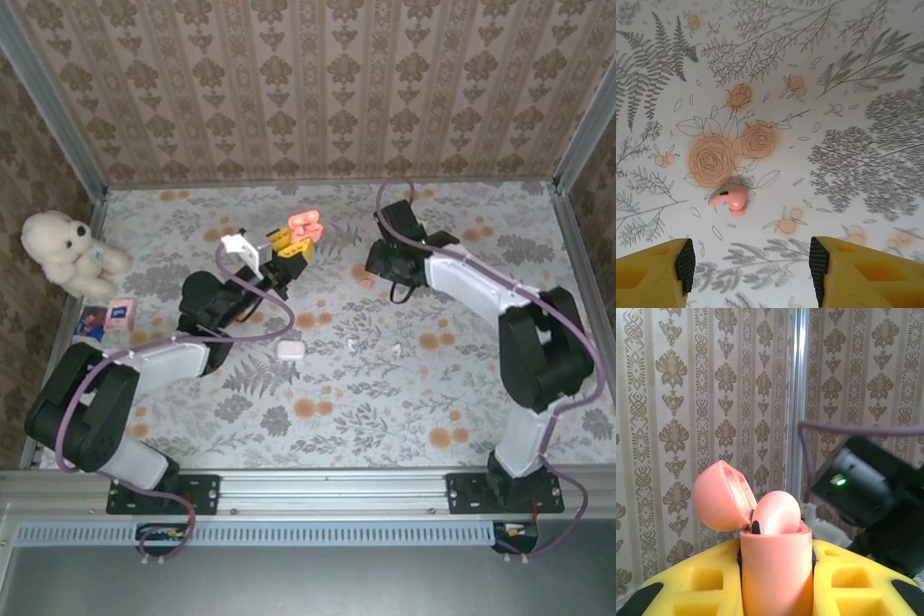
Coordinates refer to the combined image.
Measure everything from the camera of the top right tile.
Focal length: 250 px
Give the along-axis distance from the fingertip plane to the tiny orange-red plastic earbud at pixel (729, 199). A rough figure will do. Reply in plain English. Around 81 millimetres to go.
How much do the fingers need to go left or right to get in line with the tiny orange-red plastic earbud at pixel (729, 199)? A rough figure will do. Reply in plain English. 15 millimetres left, approximately.
